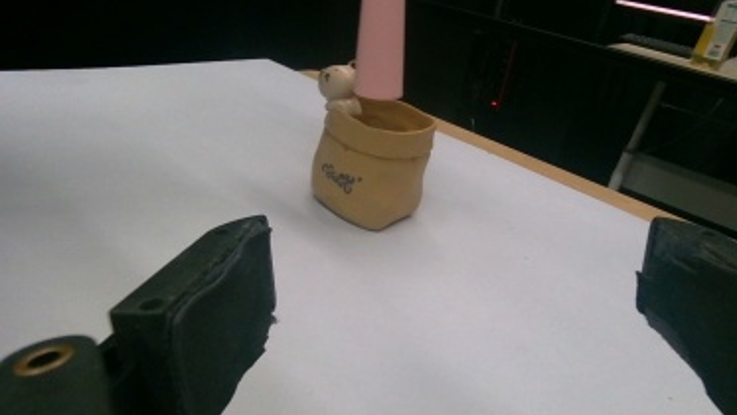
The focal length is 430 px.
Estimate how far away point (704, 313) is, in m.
0.072
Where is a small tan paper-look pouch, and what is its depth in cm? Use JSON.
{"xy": [376, 143], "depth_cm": 27.5}
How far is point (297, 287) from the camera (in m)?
0.246
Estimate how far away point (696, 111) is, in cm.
157.1
